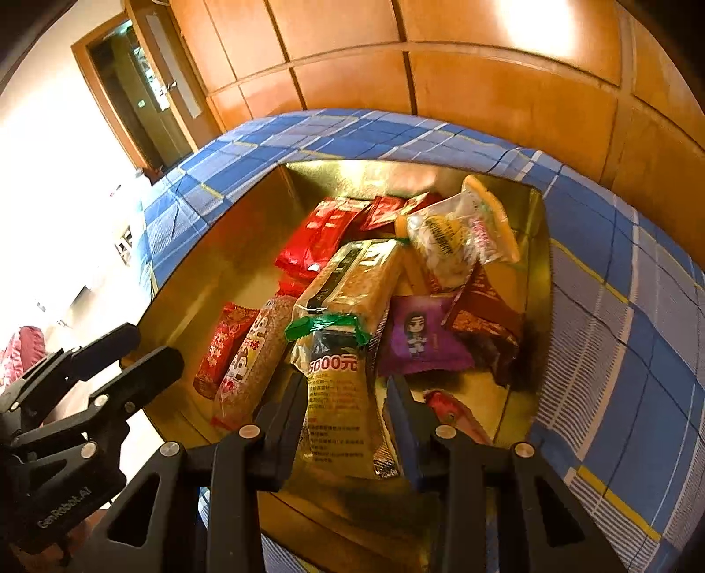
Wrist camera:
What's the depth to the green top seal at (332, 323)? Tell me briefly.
The distance from the camera to the green top seal at (332, 323) is 15.0 centimeters.
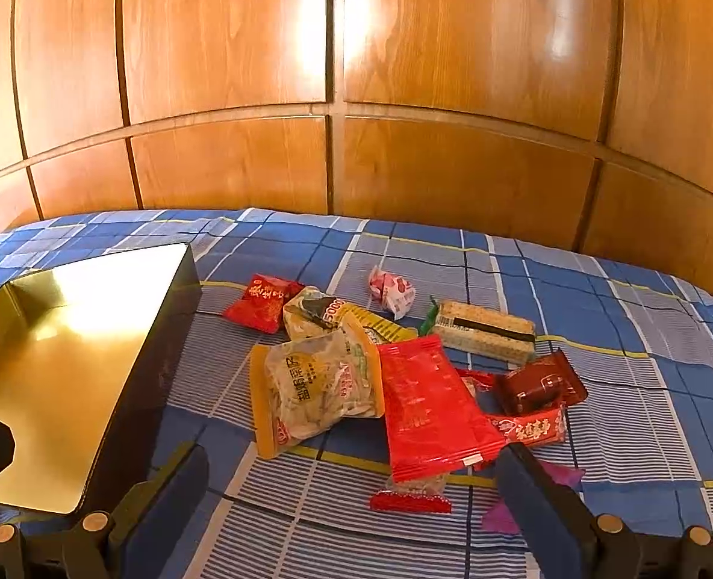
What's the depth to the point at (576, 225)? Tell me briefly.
The distance from the camera to the point at (576, 225) is 48.8 centimeters.
